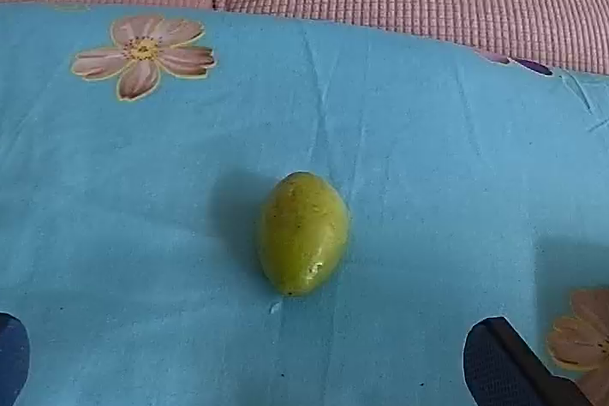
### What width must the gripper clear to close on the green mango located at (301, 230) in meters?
0.036 metres

